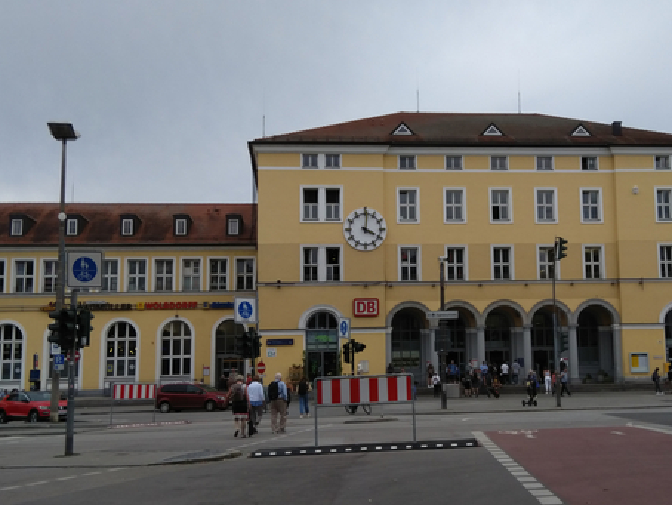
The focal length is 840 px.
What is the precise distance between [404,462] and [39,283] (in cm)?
4510

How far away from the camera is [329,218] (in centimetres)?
4914

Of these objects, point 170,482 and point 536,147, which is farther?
point 536,147

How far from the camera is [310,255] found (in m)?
48.9

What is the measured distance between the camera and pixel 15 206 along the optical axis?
2393 inches

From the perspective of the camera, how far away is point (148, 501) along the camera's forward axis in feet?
39.6

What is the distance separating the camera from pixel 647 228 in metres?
49.3

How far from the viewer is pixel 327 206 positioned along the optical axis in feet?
162

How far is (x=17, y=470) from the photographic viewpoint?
17.7m

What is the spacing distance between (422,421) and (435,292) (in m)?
21.7

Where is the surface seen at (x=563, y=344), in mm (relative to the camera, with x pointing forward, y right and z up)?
(50412, 13943, -5628)

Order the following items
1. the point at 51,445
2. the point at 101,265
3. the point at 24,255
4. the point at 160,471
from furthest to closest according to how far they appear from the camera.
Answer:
the point at 24,255 > the point at 51,445 > the point at 101,265 > the point at 160,471

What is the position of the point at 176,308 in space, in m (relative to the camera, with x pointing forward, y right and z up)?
(54.45, -10.02, -3.56)

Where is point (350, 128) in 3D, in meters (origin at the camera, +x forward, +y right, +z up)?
(52.49, 0.92, 7.78)

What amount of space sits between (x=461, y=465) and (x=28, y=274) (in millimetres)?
46860

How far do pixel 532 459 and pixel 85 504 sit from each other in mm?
7401

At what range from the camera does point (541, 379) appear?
48.6 m

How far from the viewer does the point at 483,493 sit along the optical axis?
1101 cm

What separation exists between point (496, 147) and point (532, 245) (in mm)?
6261

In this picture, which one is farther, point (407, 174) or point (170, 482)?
point (407, 174)

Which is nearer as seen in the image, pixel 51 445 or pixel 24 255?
pixel 51 445

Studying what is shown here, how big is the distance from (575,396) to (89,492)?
3482cm

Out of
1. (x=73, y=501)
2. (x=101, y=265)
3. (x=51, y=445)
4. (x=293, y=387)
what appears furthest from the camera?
(x=293, y=387)
